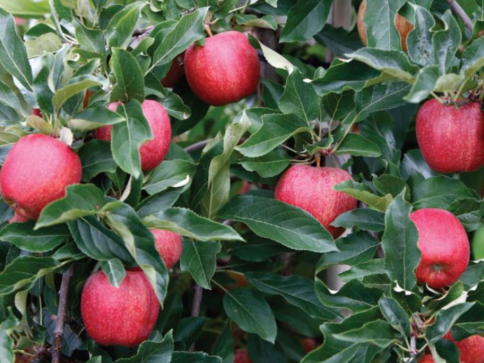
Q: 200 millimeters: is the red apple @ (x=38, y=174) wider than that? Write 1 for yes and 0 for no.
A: 0
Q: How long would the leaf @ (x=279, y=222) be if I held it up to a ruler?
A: 107 millimeters.
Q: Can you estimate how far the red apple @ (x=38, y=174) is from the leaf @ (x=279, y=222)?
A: 235 millimeters.
